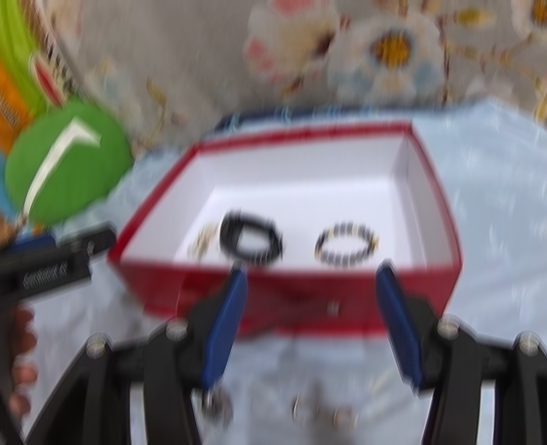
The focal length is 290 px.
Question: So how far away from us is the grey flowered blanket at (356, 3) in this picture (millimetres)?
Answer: 346 millimetres.

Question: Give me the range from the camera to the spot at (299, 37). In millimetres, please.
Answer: 414 millimetres.

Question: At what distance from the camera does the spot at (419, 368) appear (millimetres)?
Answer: 60 millimetres.

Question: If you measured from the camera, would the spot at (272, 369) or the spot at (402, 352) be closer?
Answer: The spot at (402, 352).

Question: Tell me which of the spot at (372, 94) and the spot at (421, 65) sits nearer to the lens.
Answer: The spot at (421, 65).

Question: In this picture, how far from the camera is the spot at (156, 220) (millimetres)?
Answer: 352 millimetres.

